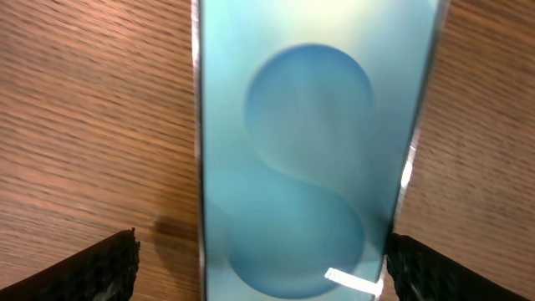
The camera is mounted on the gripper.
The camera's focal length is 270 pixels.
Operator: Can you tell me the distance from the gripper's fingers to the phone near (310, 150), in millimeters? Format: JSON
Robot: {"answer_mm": 38}
